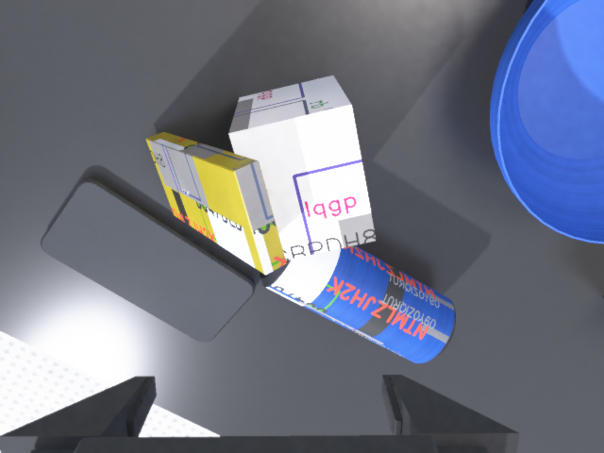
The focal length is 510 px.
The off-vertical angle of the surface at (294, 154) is 90 degrees.
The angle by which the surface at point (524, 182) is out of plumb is 33 degrees.
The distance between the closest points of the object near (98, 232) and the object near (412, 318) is 20 mm.
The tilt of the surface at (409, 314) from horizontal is 29 degrees.
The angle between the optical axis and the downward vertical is 26 degrees.
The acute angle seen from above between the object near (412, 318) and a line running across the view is 33 degrees.
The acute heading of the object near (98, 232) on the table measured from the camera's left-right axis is 39 degrees.
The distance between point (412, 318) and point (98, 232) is 218 mm.
